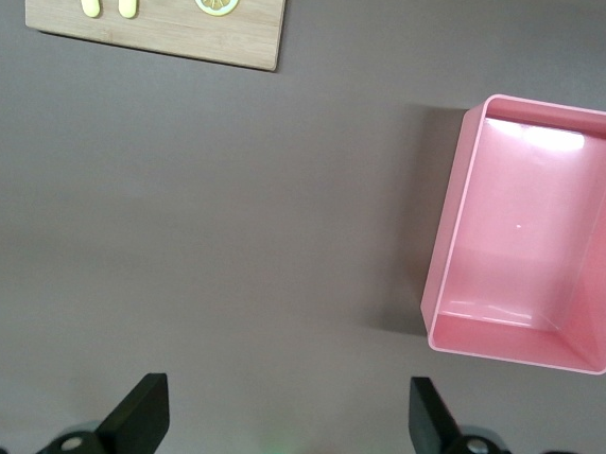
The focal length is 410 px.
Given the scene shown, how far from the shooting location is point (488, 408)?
648 mm

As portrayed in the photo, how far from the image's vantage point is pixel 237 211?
60.8cm

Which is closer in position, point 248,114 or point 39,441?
point 248,114

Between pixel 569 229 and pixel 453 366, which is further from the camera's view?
pixel 453 366

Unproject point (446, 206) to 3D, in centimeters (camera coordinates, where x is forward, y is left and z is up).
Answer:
(56.4, -19.9, 2.9)

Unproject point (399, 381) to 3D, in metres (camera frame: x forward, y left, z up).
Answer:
(0.648, -0.156, -0.248)

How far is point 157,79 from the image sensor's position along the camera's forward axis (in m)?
0.575

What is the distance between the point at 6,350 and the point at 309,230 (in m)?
0.540

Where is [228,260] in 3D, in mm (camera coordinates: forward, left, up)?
(625, 111, -51)

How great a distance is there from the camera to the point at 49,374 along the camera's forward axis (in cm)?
69.0

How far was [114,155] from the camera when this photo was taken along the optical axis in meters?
0.602

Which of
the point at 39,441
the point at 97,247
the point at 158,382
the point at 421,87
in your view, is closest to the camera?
the point at 158,382

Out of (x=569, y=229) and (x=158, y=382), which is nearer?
(x=158, y=382)

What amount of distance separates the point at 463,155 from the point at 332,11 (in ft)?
0.835

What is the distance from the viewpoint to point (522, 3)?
20.51 inches

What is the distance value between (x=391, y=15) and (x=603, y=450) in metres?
0.761

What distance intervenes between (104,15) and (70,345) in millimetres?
501

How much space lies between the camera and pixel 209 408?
2.242ft

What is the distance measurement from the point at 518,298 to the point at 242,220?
0.430 metres

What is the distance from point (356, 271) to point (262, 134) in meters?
0.241

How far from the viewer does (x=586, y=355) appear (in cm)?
54.3

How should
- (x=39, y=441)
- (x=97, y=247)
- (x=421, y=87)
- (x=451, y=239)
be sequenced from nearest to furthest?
(x=451, y=239), (x=421, y=87), (x=97, y=247), (x=39, y=441)

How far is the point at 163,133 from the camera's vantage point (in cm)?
59.0
